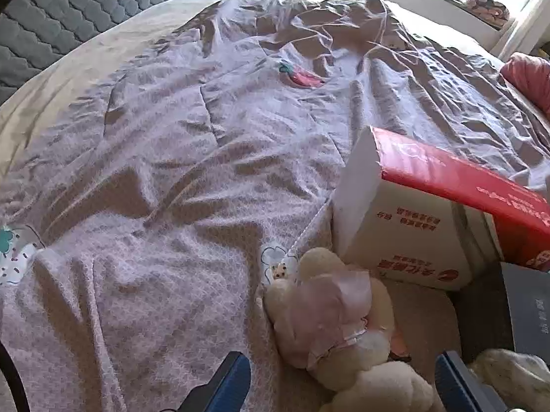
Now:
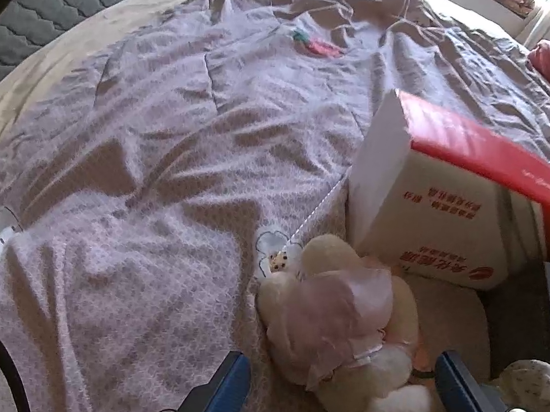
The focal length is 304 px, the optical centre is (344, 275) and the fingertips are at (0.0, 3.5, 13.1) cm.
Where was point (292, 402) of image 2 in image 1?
[295, 383]
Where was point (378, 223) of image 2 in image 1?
[358, 238]
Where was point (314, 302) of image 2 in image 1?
[311, 300]
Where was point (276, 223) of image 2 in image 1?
[276, 240]
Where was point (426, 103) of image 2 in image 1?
[396, 136]
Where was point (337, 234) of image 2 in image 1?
[326, 247]
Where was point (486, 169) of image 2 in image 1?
[443, 190]
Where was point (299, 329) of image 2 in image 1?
[299, 322]
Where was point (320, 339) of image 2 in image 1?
[317, 327]
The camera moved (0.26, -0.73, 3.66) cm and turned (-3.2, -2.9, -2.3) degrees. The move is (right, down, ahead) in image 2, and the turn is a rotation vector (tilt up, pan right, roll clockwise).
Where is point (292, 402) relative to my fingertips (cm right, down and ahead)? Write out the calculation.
In image 1: (295, 383)
Lens distortion: too large to triangulate
Depth ≈ 12.4 cm
Right of the camera ≈ -2.3 cm
Down from the camera ≈ 5.6 cm
From the fingertips = (right, down, depth) − fingertips = (-2.3, 5.6, 12.4) − (0.0, 3.5, 13.1) = (-2.3, 2.1, -0.7) cm
Would closing now pinch that exact spot? no
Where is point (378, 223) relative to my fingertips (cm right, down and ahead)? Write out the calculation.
In image 1: (358, 238)
Lens distortion: small
With the camera's turn undone = (358, 238) rotated by (3.2, 2.9, 2.3) degrees = (375, 221)
Shift in x = 375 − 378 = -3 px, too small to triangulate
Depth ≈ 14.6 cm
Right of the camera = (x − centre x) × depth ÷ focal length = (378 − 344) × 14.6 ÷ 304 = 1.6 cm
Down from the camera = (y − centre y) × depth ÷ focal length = (223 − 275) × 14.6 ÷ 304 = -2.5 cm
From the fingertips = (right, down, depth) − fingertips = (1.6, -2.5, 14.6) − (0.0, 3.5, 13.1) = (1.6, -6.0, 1.5) cm
Would closing now pinch that exact spot? no
